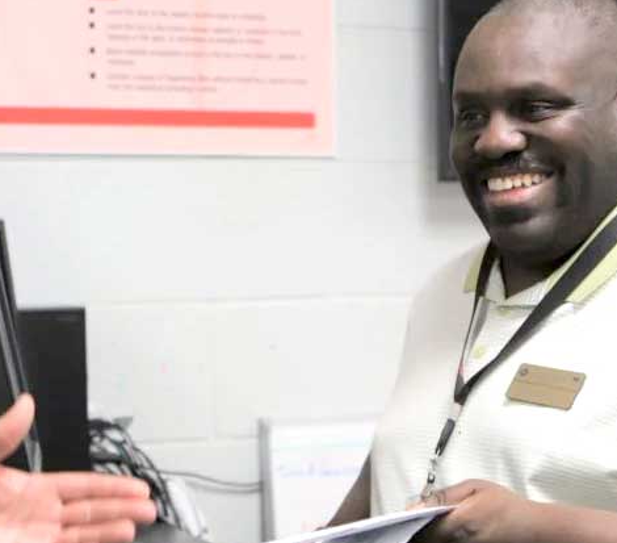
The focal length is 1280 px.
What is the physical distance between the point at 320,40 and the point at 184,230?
1.56 feet

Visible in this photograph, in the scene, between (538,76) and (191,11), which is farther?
(191,11)

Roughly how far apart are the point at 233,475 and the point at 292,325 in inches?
12.5

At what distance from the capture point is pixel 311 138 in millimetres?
2557

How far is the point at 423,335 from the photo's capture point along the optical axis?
74.1 inches

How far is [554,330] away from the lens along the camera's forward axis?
160cm

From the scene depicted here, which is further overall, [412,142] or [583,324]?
[412,142]

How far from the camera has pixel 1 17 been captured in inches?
92.9

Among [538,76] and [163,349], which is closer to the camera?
[538,76]

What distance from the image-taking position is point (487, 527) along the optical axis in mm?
1241

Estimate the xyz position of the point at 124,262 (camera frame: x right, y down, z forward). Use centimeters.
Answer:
(-35, -2, 244)

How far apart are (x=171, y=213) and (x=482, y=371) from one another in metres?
0.99

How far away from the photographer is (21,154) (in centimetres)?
237

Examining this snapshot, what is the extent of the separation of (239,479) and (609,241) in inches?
43.7

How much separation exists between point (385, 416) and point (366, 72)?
0.99m

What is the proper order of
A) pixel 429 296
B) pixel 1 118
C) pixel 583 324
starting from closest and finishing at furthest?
1. pixel 583 324
2. pixel 429 296
3. pixel 1 118

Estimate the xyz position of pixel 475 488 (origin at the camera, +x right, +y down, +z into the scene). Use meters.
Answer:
(0.17, 0.22, 1.28)

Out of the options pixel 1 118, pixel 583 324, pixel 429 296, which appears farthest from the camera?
pixel 1 118

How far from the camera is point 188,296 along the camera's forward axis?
8.12 ft

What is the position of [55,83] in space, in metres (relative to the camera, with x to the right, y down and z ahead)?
(-0.47, -0.35, 2.39)

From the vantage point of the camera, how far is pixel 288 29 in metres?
2.54

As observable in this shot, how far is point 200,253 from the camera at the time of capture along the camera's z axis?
2.48 meters

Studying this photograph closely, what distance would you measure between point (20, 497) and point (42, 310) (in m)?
1.16
